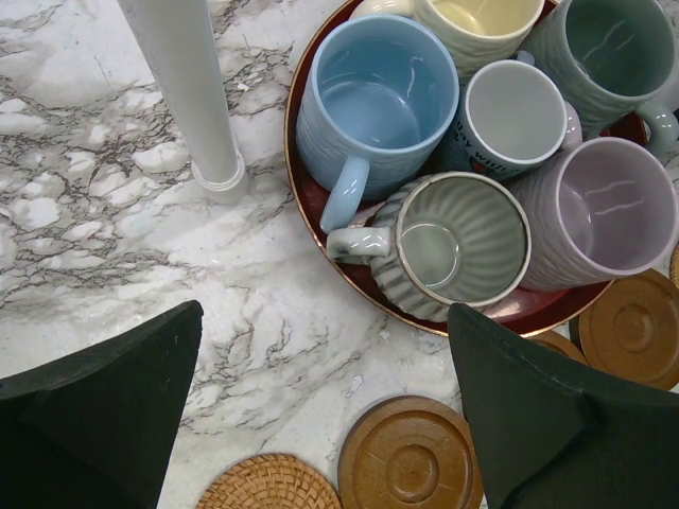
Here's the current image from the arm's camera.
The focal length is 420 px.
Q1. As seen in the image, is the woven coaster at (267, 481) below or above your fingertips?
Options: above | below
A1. below

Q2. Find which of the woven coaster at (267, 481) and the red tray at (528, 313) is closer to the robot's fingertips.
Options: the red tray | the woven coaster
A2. the woven coaster

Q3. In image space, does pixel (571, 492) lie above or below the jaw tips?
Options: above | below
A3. below

